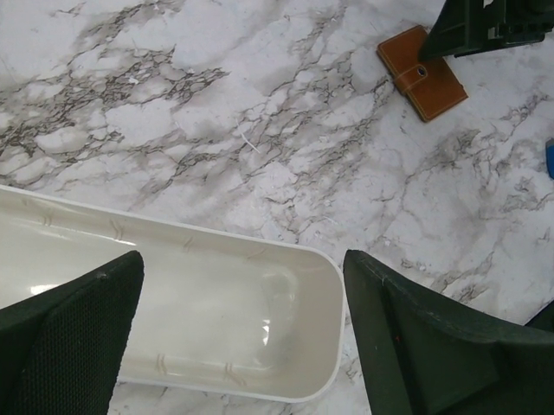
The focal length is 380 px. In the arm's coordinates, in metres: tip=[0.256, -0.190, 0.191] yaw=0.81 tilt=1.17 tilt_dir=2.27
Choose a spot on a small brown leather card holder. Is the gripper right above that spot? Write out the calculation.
Small brown leather card holder: at (427, 82)
Going straight down, the gripper lands at: (194, 290)
Offset right in the image ≈ 0.249 m
Offset up in the image ≈ 0.234 m
Image right, in the arm's axes = (cos(yaw), sin(yaw)) = (cos(0.81), sin(0.81)) = (0.689, 0.724)
Image up, in the arm's axes = (-sin(yaw), cos(yaw)) = (-0.724, 0.689)
Move = offset right * image right + offset up * image up = 0.249 * (0.689, 0.724) + 0.234 * (-0.724, 0.689) = (0.002, 0.342) m
New position = tip + move = (0.256, -0.190) + (0.002, 0.342) = (0.258, 0.152) m
Length of the move = sqrt(0.002^2 + 0.342^2) = 0.342 m
Lined up (within 0.02 m)? 0.342 >= 0.02, so no
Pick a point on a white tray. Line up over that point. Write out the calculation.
White tray: at (238, 322)
Going straight down, the gripper lands at: (194, 290)
Offset right in the image ≈ 0.038 m
Offset up in the image ≈ -0.026 m
Image right, in the arm's axes = (cos(yaw), sin(yaw)) = (cos(0.81), sin(0.81)) = (0.689, 0.724)
Image up, in the arm's axes = (-sin(yaw), cos(yaw)) = (-0.724, 0.689)
Move = offset right * image right + offset up * image up = 0.038 * (0.689, 0.724) + (-0.026) * (-0.724, 0.689) = (0.045, 0.010) m
New position = tip + move = (0.256, -0.190) + (0.045, 0.010) = (0.301, -0.180) m
Length of the move = sqrt(0.045^2 + 0.010^2) = 0.046 m
Lined up before the move (within 0.02 m)? 0.046 >= 0.02, so no
